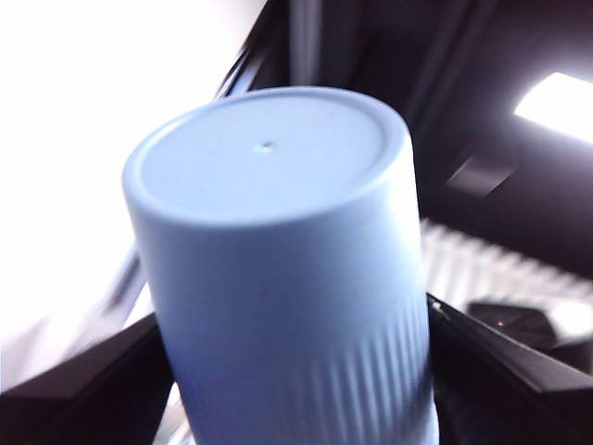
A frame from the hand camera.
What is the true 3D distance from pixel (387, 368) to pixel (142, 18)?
129.8 centimeters

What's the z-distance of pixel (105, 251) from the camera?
123.3 centimeters

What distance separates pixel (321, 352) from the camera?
8.2 centimeters

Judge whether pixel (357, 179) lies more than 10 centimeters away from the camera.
no

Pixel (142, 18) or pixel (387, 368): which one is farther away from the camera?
pixel (142, 18)

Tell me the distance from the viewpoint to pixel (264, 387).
8.4 centimeters

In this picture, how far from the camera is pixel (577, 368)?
23.7 centimeters

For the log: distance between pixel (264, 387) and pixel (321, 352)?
1.4 centimeters

